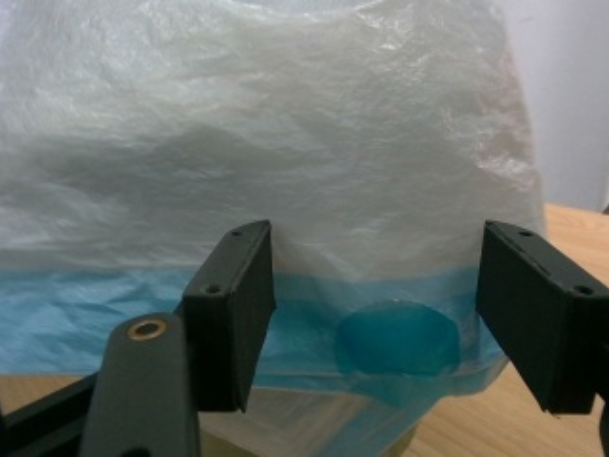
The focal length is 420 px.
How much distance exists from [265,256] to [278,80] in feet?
0.17

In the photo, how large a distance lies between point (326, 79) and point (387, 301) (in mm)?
63

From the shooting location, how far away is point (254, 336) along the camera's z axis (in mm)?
83

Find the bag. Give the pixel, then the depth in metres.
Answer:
[225,172], 0.113 metres

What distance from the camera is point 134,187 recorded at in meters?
0.12

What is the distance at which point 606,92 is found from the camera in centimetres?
139.8

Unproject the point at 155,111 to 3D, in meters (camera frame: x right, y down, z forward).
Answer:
(-0.041, -0.032, 0.117)

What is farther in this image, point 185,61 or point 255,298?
point 185,61

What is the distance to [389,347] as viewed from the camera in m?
0.11

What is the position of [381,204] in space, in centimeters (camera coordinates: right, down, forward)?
(2.1, -0.6, 10.9)

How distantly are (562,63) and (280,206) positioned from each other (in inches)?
69.43

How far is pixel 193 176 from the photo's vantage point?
115 mm

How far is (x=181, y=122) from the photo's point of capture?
11.3cm

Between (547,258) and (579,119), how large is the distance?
1.78m

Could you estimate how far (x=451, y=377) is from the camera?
11.0 centimetres

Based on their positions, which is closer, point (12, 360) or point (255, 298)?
point (255, 298)

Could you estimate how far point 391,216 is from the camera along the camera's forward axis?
10.9 cm

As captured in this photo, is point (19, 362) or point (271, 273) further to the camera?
point (19, 362)
